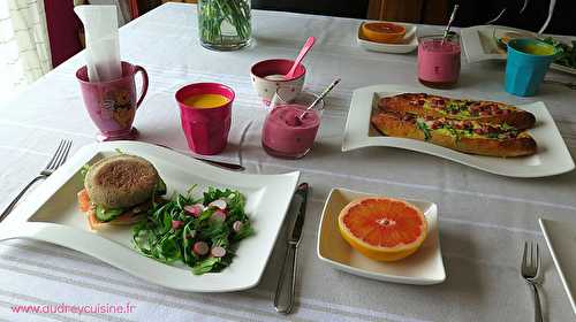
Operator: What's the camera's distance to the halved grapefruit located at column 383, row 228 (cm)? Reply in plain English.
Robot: The halved grapefruit located at column 383, row 228 is at a depth of 87.9 centimetres.
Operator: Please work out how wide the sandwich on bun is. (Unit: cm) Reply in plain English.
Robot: The estimated width of the sandwich on bun is 10.1 centimetres.
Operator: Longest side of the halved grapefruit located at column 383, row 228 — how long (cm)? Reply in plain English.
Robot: End to end, the halved grapefruit located at column 383, row 228 spans about 10.3 centimetres.
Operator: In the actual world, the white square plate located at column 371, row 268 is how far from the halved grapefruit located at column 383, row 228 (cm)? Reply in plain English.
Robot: The estimated distance from the halved grapefruit located at column 383, row 228 to the white square plate located at column 371, row 268 is 4.9 centimetres.
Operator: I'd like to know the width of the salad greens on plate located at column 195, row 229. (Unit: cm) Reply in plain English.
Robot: The salad greens on plate located at column 195, row 229 measures 13.6 centimetres across.
